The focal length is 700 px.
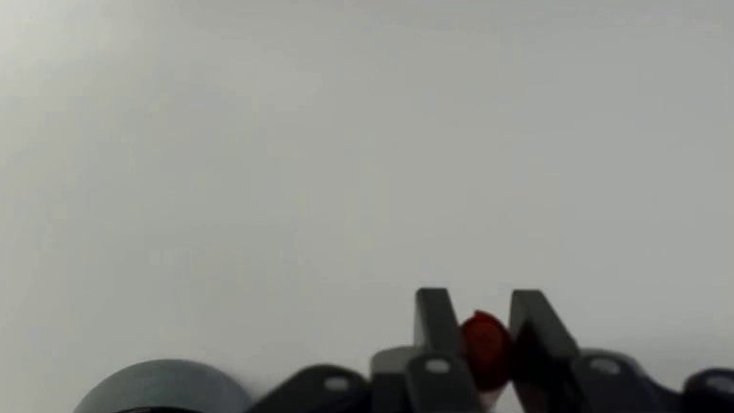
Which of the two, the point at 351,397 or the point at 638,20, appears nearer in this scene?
the point at 351,397

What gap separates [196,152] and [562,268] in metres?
0.202

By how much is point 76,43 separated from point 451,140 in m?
0.185

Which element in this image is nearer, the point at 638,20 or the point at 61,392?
the point at 61,392

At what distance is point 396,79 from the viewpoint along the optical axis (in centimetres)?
35.9

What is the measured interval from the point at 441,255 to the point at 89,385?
7.36 inches

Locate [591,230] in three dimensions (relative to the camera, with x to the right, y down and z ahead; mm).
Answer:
(122, 14, 387)

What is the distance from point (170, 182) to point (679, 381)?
0.303 metres

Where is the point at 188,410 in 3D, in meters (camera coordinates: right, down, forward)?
(-0.064, 0.073, 0.245)

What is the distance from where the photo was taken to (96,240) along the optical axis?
331mm

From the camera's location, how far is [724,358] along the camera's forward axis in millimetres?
409

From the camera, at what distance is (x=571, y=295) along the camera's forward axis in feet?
1.265

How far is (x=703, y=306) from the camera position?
404mm

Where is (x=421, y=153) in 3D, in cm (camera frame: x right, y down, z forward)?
(2.7, -2.7, 36.4)

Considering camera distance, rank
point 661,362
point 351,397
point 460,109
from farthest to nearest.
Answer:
point 661,362
point 460,109
point 351,397

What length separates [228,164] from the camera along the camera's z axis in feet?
1.125

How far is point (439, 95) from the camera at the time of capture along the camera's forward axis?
36.5 cm

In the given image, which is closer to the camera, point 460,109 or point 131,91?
point 131,91

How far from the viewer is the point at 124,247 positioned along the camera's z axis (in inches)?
13.14

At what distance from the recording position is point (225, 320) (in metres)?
0.345

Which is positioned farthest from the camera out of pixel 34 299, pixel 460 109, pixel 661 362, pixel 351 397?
pixel 661 362

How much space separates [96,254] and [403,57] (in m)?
0.178

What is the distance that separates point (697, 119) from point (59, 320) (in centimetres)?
35.0
